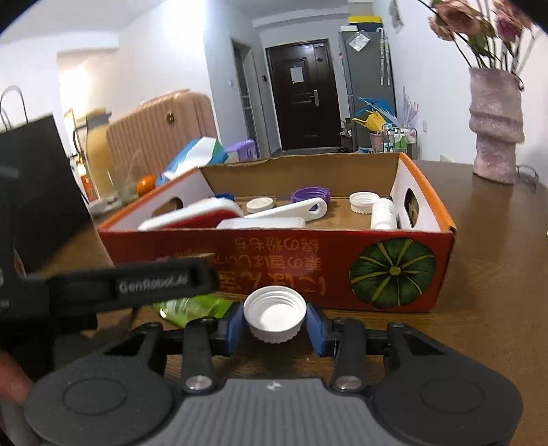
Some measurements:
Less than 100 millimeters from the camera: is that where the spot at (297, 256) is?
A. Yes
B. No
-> B
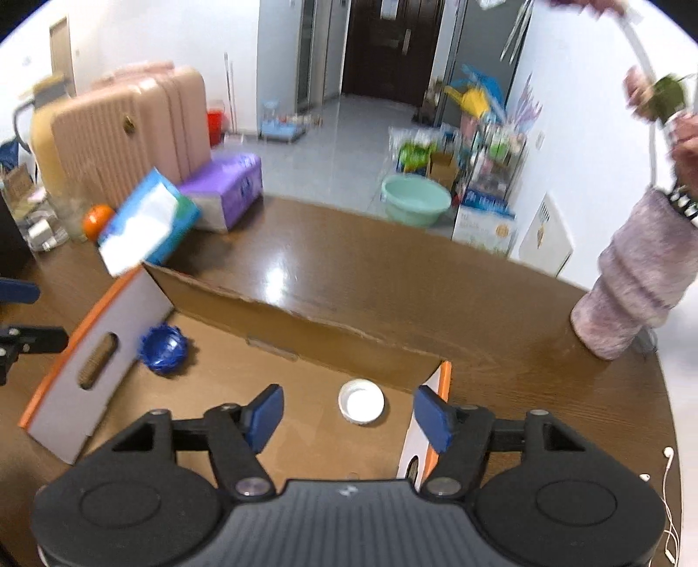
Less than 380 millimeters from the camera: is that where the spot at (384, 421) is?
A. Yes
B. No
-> A
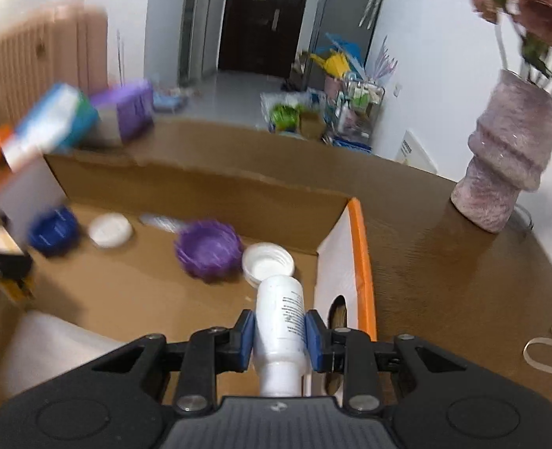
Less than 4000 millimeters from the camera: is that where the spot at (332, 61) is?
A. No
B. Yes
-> B
